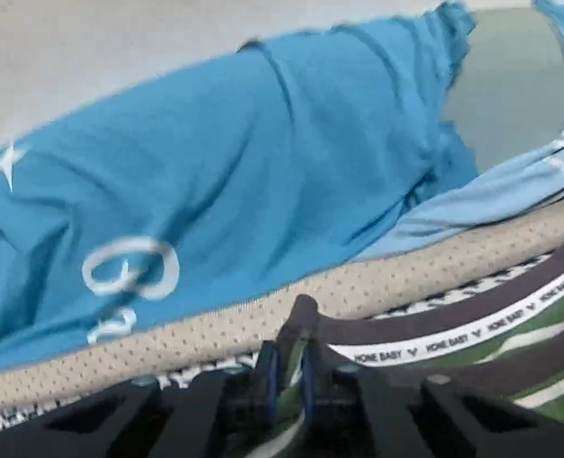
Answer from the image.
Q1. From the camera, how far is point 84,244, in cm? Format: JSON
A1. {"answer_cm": 26.2}

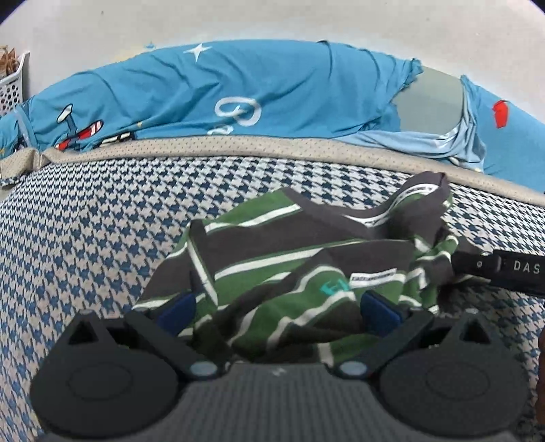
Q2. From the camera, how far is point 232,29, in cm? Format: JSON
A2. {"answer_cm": 33.4}

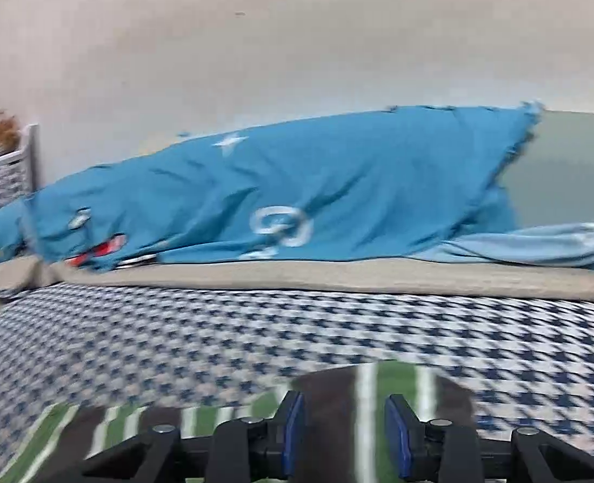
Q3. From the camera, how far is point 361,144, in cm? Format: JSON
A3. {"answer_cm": 40.4}

